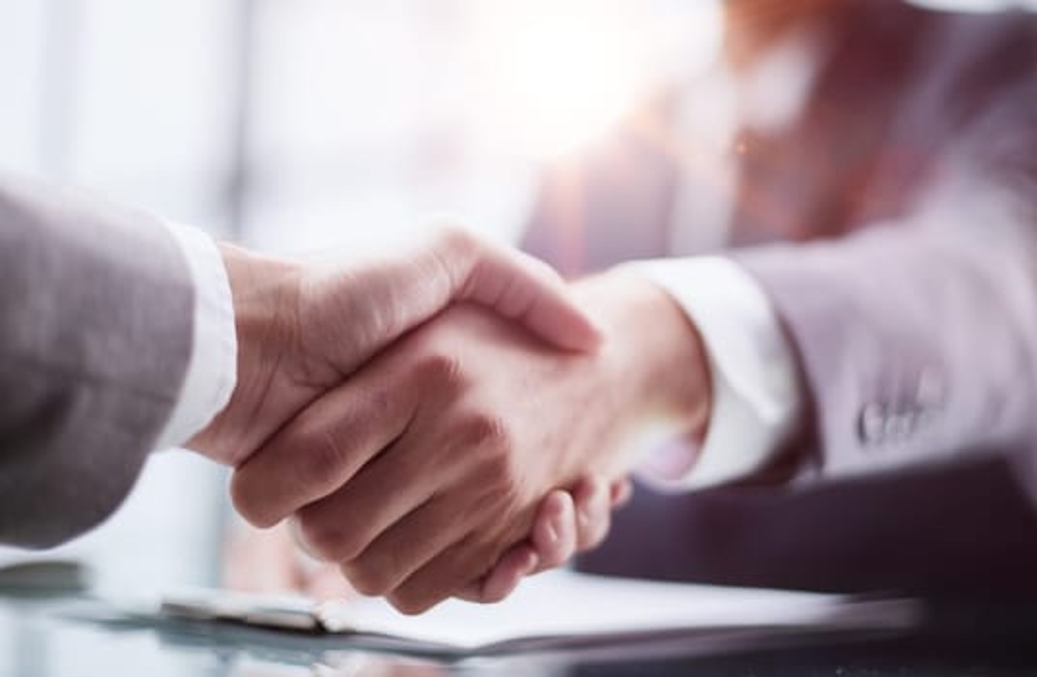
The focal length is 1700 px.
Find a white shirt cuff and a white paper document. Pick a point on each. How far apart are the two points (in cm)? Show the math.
White shirt cuff: at (732, 368), depth ~ 60.5 cm
White paper document: at (558, 612), depth ~ 56.4 cm
Offset in the image plane ~ 10.2 cm
Depth offset = 60.5 - 56.4 = 4.1 cm
Distance = sqrt(offset in the image plane**2 + depth offset**2) = sqrt(10.2**2 + 4.1**2) = 11.0 cm
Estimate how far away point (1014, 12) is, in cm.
78.6
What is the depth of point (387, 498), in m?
0.511
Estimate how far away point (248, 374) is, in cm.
49.7
